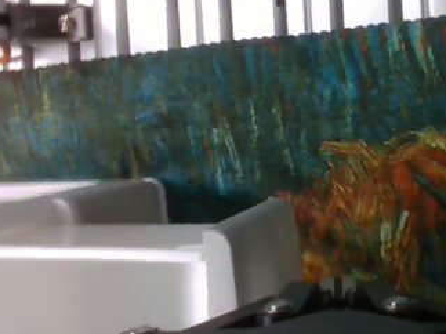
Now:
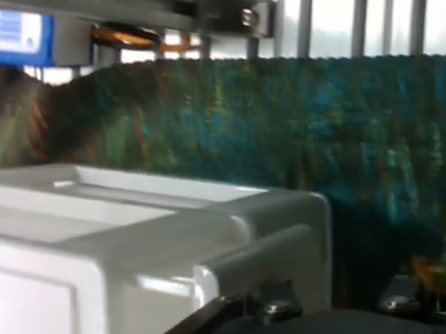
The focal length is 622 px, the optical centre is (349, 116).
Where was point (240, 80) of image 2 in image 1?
[65, 84]
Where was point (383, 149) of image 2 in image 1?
[207, 129]
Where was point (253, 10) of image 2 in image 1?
[69, 16]
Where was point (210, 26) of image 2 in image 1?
[27, 34]
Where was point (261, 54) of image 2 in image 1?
[83, 57]
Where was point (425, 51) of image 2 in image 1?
[235, 37]
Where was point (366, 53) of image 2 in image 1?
[182, 44]
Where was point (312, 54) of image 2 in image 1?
[132, 51]
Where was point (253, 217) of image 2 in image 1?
[77, 200]
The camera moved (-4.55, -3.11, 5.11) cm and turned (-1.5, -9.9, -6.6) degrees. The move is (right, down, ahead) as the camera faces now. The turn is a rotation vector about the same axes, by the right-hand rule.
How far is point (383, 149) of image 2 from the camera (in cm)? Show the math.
Match in image 1: (207, 129)
Lens distortion: small
With the camera's turn undone = (207, 129) rotated by (1.5, 9.9, 6.6) degrees = (317, 103)
Shift in x = 317 - 383 = -66 px
Pixels from centre = 317 - 349 = -32 px
Depth = (focal length * move right - pixels from centre * move ahead) / shift = (622 * (-4.55) - (-32) * 5.11) / (-66) = (-2830.1 - (-163.52)) / (-66) = -2666.58 / (-66) = 40.4 cm
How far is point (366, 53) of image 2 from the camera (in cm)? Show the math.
Match in image 1: (182, 44)
Lens distortion: small
With the camera's turn undone = (182, 44) rotated by (1.5, 9.9, 6.6) degrees = (303, 18)
Shift in x = 303 - 366 = -63 px
Pixels from centre = 303 - 349 = -46 px
Depth = (focal length * move right - pixels from centre * move ahead) / shift = (622 * (-4.55) - (-46) * 5.11) / (-63) = (-2830.1 - (-235.06)) / (-63) = -2595.04 / (-63) = 41.2 cm
